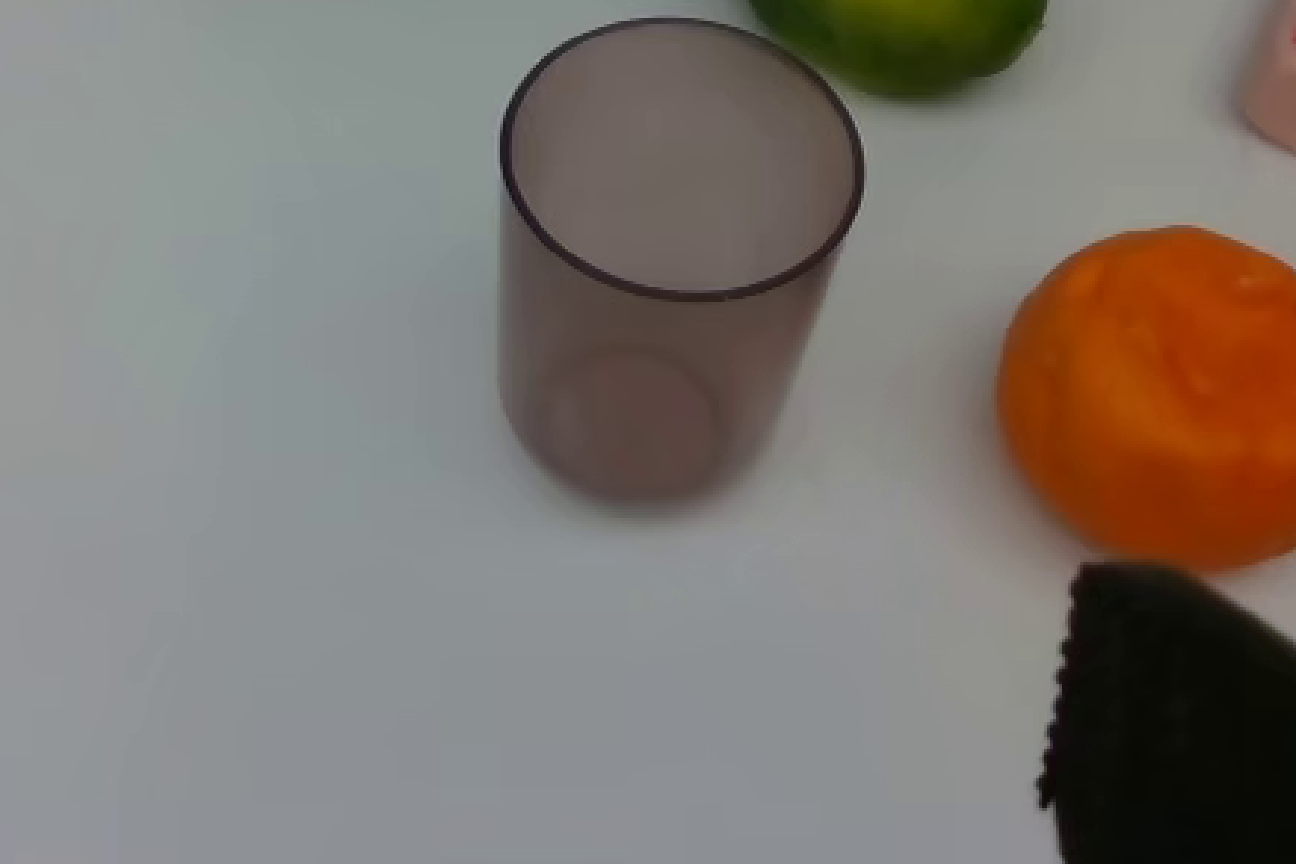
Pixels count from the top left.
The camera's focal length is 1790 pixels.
- Can you estimate how long the cup at (682, 158) is?
- Approximately 4.0 in.
